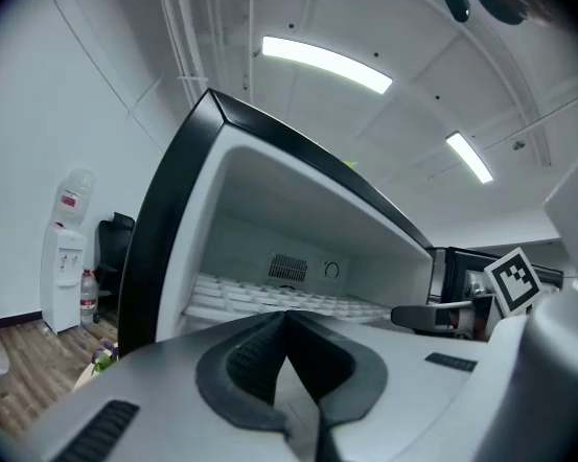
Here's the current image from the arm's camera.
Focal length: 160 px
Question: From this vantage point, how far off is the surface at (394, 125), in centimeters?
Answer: ~230.3 centimeters

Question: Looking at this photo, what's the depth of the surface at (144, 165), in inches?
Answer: ~60.4 inches

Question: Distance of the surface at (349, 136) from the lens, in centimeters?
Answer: ~291.6 centimeters

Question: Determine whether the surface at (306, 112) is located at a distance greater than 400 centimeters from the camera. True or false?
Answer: False

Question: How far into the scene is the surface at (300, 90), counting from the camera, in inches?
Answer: ~85.0 inches

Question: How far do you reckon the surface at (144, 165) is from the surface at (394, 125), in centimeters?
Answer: ~402.6 centimeters

